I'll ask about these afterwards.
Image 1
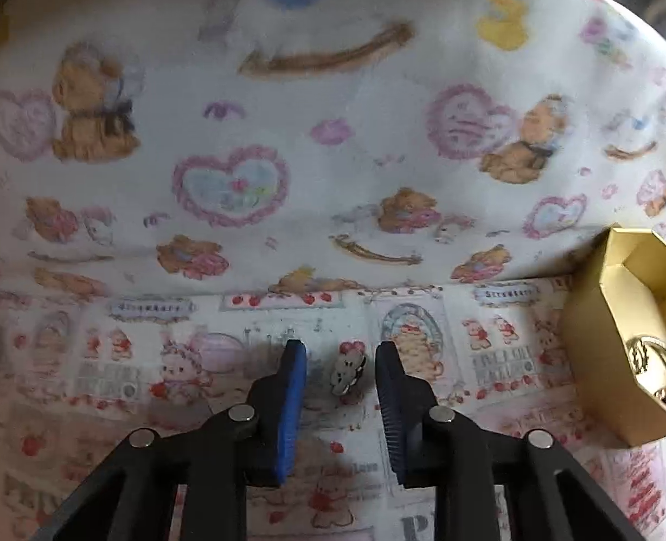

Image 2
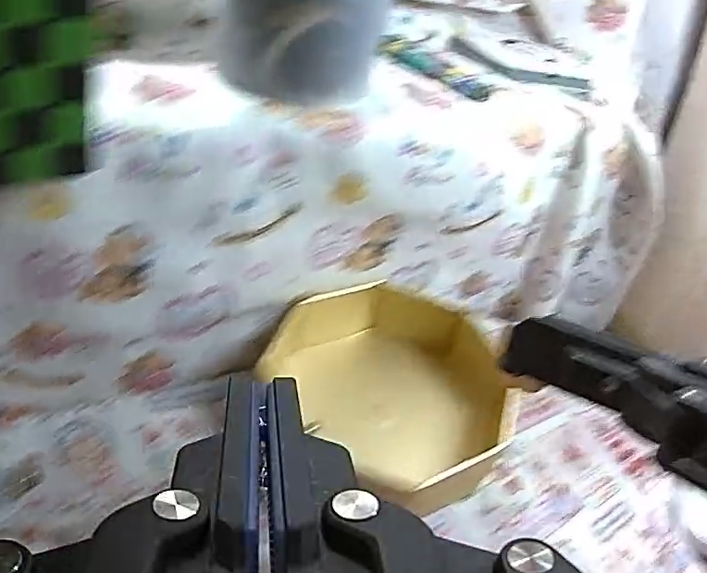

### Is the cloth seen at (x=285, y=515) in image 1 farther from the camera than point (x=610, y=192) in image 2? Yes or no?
no

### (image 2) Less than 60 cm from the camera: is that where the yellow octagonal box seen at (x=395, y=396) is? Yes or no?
yes

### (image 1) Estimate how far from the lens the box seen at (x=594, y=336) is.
12.1 cm

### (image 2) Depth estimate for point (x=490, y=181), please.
30.3 cm

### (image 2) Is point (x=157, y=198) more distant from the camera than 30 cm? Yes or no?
no

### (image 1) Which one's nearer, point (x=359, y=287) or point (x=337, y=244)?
point (x=337, y=244)

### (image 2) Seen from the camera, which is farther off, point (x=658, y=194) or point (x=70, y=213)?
point (x=658, y=194)

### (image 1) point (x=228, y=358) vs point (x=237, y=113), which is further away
point (x=228, y=358)

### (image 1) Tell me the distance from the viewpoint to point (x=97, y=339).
12.3 cm

